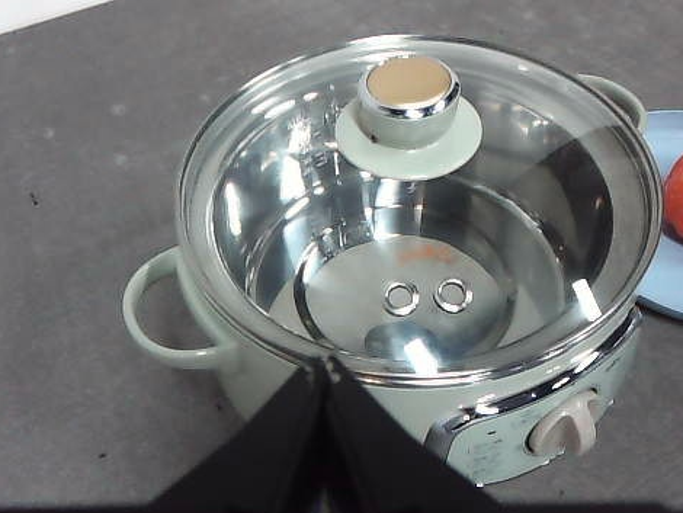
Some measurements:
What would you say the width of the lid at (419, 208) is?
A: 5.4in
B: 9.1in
B
